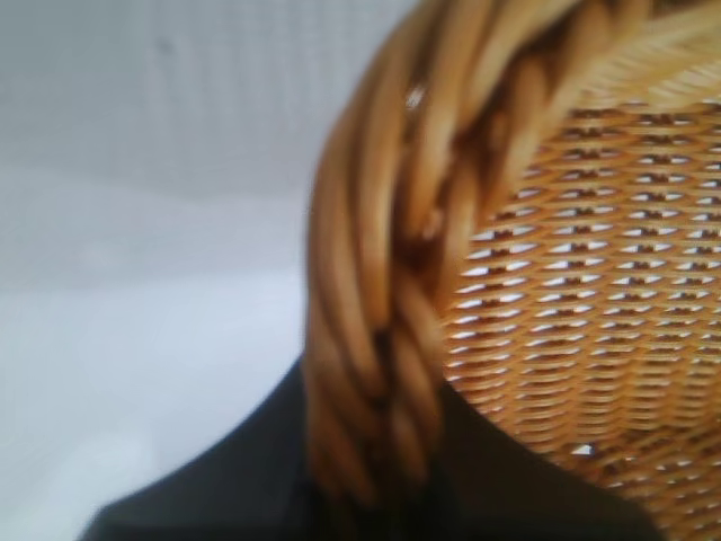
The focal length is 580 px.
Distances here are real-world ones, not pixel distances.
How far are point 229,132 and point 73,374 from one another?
0.437ft

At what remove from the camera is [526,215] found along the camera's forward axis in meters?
0.152

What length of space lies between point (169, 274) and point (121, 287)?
0.071 ft

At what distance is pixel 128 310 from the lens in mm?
268

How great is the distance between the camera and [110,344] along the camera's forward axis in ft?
0.888

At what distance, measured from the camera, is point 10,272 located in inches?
9.82

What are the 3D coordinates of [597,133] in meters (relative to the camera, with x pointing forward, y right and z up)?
(0.145, 0.057, 0.030)

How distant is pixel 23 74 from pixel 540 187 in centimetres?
20.2

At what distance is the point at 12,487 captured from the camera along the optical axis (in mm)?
280

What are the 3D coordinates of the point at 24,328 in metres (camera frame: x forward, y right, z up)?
(0.258, -0.151, -0.032)

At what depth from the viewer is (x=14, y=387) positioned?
26.5cm

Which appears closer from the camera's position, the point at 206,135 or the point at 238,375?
the point at 206,135

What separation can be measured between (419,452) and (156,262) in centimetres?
21.6

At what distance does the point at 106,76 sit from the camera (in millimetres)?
235

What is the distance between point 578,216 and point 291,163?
0.479 ft

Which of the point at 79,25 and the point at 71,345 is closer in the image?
the point at 79,25

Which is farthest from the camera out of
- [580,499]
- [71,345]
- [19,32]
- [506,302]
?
[71,345]

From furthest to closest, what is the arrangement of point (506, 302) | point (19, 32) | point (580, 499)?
point (19, 32) → point (506, 302) → point (580, 499)

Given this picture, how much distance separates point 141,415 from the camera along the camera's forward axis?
0.285m

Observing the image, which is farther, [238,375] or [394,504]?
[238,375]

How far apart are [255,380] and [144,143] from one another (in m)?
0.126

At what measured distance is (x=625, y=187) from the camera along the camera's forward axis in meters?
0.156

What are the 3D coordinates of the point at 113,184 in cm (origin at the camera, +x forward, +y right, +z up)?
(24.9, -10.8, 3.0)
